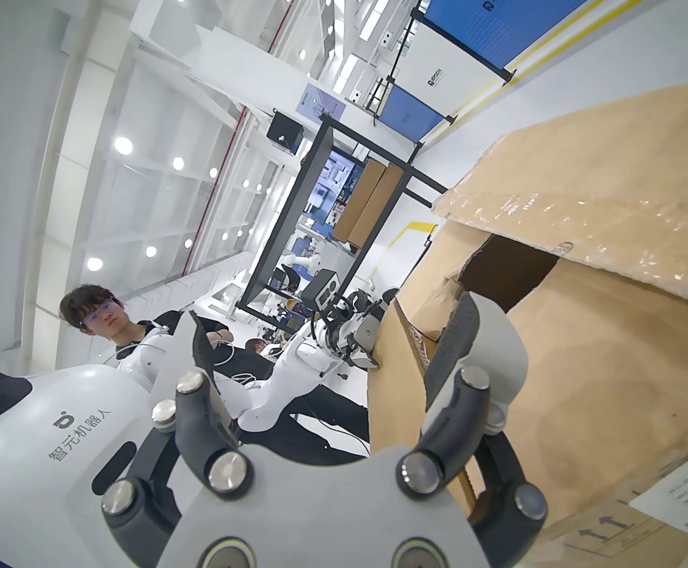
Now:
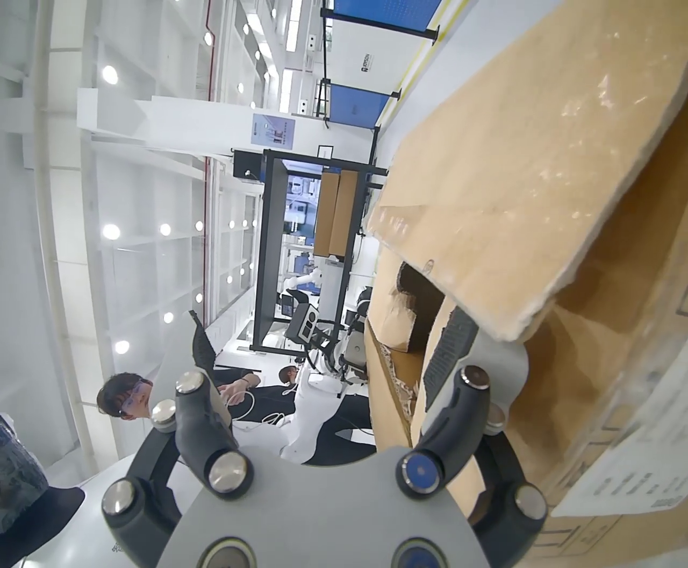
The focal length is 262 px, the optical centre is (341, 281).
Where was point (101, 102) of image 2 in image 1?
[162, 13]
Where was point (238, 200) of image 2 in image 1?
[261, 163]
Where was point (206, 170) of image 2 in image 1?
[240, 120]
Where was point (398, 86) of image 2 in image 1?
[454, 112]
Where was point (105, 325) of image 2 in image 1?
[85, 236]
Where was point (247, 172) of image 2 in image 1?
[281, 137]
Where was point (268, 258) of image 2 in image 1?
[284, 225]
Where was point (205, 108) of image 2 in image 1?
[262, 58]
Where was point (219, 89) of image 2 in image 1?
[281, 47]
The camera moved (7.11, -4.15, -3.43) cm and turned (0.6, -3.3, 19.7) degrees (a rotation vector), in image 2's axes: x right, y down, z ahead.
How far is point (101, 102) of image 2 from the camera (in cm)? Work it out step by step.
Same point in image 1: (162, 13)
Lens distortion: too large to triangulate
Depth by eye ≈ 267.8 cm
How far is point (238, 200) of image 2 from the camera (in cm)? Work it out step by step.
Same point in image 1: (261, 163)
Lens distortion: small
With the camera's turn undone = (261, 163) rotated by (-0.6, 3.3, -19.7) degrees = (244, 199)
Shift in x = 244 − 238 = 6 px, too small to triangulate
Depth by eye ≈ 580.9 cm
